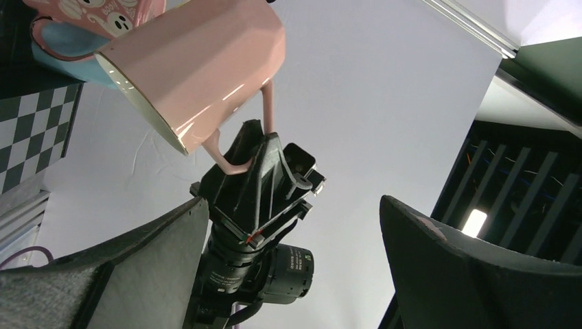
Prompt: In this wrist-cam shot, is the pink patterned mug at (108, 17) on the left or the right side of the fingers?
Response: left

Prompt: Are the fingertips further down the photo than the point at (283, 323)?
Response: no

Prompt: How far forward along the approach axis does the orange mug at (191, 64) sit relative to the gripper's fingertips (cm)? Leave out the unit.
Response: 8.0

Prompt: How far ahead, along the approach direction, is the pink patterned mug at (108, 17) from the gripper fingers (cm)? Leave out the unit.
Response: 23.7

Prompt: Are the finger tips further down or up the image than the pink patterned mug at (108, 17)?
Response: down

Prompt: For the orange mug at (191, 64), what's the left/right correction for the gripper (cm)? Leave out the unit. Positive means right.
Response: -6.0

